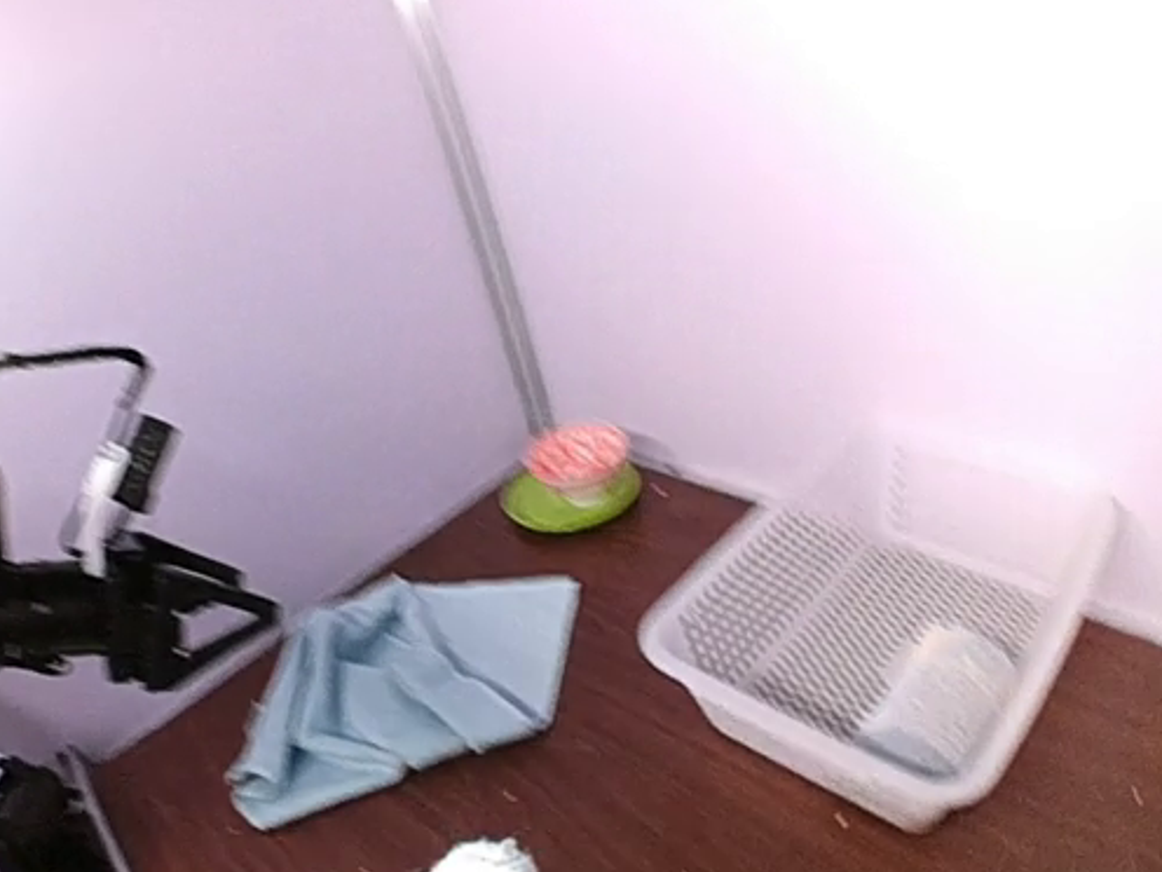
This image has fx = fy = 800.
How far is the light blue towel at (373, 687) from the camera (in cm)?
73.2
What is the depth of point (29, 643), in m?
0.386
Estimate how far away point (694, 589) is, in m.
0.568
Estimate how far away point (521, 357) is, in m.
1.021
